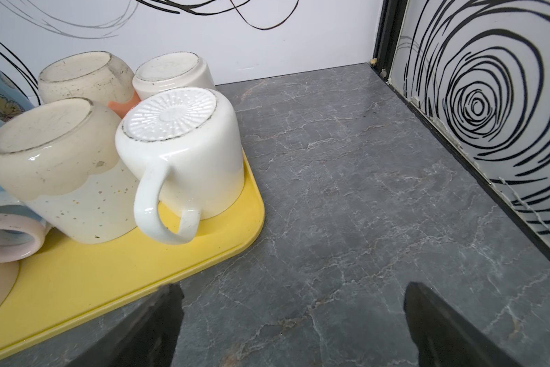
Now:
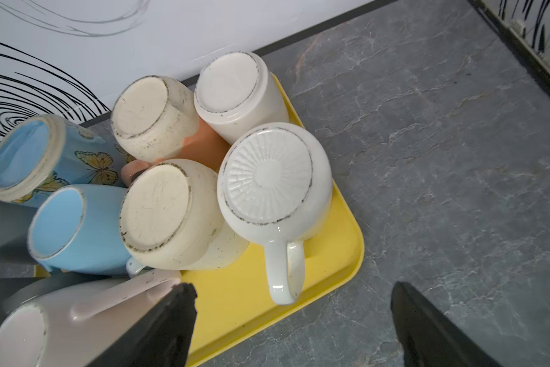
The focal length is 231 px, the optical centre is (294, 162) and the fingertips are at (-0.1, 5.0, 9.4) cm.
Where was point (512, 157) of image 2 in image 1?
[403, 165]
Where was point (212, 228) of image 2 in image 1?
[99, 158]
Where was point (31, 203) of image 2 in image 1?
out of view
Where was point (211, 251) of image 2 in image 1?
[90, 189]
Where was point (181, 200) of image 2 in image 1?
[76, 122]
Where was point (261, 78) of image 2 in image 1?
[199, 66]
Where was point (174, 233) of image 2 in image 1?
[51, 141]
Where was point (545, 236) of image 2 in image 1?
[428, 223]
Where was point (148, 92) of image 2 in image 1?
[91, 61]
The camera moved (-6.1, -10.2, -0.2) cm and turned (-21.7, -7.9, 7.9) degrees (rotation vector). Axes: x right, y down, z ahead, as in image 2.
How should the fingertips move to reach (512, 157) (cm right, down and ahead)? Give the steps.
Same point in image 1: (403, 165)
Lens distortion: small
With the camera's turn undone = (403, 165) rotated by (21.7, 7.9, -7.9) degrees = (450, 49)
Shift in y = 49 − 157 = -108 px
Pixels from centre = 49 − 162 = -113 px
Depth = (focal length × move down − pixels from centre × move ahead) / shift = (231 × (-10.2) − (-113) × (-0.2)) / (-108) = (-2356.2 − 22.6) / (-108) = -2378.8 / (-108) = 22.0 cm
Right of the camera = (x − centre x) × depth / focal length = (512 − 294) × 22.0 / 231 = 20.8 cm
Down from the camera = (y − centre y) × depth / focal length = (157 − 162) × 22.0 / 231 = -0.5 cm
From the fingertips = (right, down, depth) − fingertips = (20.8, -0.5, 22.0) − (-0.1, 5.0, 9.4) = (20.9, -5.5, 12.6) cm
Between the fingers? no
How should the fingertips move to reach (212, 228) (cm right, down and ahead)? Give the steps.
Same point in image 1: (99, 158)
Lens distortion: small
With the camera's turn undone = (99, 158) rotated by (21.7, 7.9, -7.9) degrees = (135, 96)
Shift in y = 96 − 228 = -132 px
Pixels from centre = 96 − 162 = -66 px
Depth = (focal length × move down − pixels from centre × move ahead) / shift = (231 × (-10.2) − (-66) × (-0.2)) / (-132) = (-2356.2 − 13.2) / (-132) = -2369.4 / (-132) = 17.9 cm
Right of the camera ≈ -6.3 cm
Down from the camera ≈ 4.8 cm
From the fingertips = (right, down, depth) − fingertips = (-6.3, 4.8, 17.9) − (-0.1, 5.0, 9.4) = (-6.2, -0.2, 8.5) cm
Between the fingers? no
